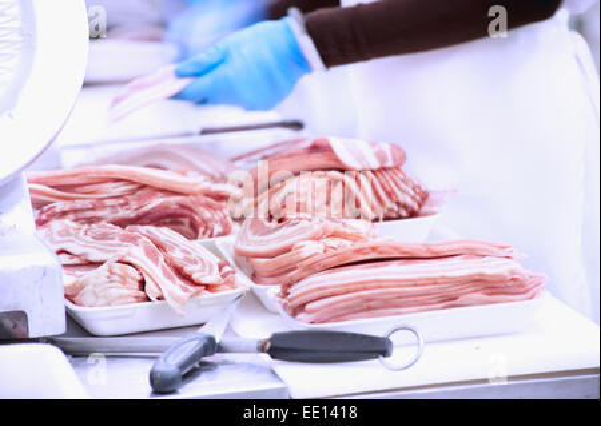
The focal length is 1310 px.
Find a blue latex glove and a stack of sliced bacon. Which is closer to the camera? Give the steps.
Blue latex glove: at (247, 68), depth ≈ 186.6 cm
Stack of sliced bacon: at (375, 270), depth ≈ 124.6 cm
Comparison: 124.6 < 186.6
Closer to the camera: stack of sliced bacon
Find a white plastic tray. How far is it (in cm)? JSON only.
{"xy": [154, 311], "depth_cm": 124.7}
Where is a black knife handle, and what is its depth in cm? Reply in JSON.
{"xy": [326, 346], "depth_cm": 118.4}
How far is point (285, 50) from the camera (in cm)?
185.4
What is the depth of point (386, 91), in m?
1.98
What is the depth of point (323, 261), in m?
1.26
